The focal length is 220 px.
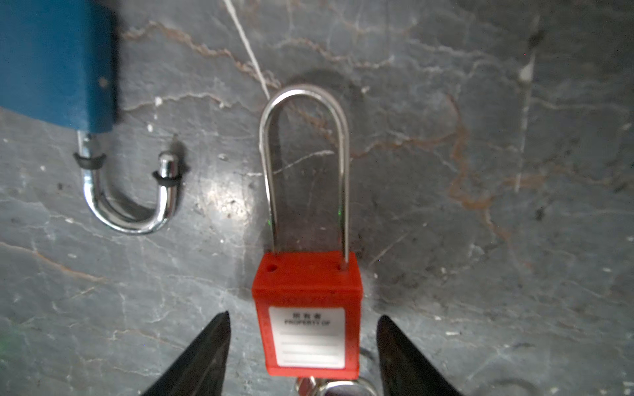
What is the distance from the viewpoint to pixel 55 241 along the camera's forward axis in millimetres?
103

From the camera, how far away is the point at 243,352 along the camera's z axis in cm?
12.1

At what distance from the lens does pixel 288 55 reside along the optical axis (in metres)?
0.068

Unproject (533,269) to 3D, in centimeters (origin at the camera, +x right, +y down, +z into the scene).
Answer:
(9.2, 2.7, 8.9)

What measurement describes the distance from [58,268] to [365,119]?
15.6 centimetres

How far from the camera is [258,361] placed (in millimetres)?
123

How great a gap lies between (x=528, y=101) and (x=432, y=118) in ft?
0.090

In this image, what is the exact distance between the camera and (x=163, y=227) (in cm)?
9.5

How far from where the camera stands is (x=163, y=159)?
0.254 ft

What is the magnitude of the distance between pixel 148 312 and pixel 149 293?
0.013 meters

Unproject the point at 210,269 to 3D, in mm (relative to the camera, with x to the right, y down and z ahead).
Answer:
(-42, 30, 101)

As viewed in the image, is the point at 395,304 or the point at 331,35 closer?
the point at 331,35

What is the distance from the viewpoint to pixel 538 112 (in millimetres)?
68

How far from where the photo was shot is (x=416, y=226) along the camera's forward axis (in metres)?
0.086

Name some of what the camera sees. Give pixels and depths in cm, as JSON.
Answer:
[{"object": "red padlock", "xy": [307, 284], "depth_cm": 7.7}, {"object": "grey floor", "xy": [480, 171], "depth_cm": 7.6}]

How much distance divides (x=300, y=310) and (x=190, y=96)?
0.256ft

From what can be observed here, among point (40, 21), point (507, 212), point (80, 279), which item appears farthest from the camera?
point (80, 279)

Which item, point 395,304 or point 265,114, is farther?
point 395,304
